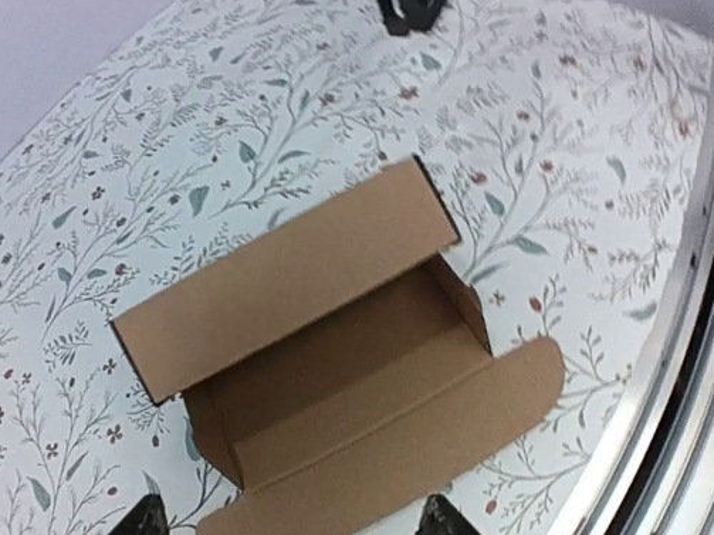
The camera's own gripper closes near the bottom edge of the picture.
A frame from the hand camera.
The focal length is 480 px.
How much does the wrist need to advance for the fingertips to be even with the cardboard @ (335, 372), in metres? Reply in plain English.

Depth-wise, along the approach, the cardboard @ (335, 372) lies in front of the fingers by 0.183 m.

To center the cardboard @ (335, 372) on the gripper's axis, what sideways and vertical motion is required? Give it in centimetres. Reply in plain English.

In the end effector's frame, pointing the fingers straight at the cardboard @ (335, 372) calls for a shift of 2.6 cm right and 9.5 cm down.

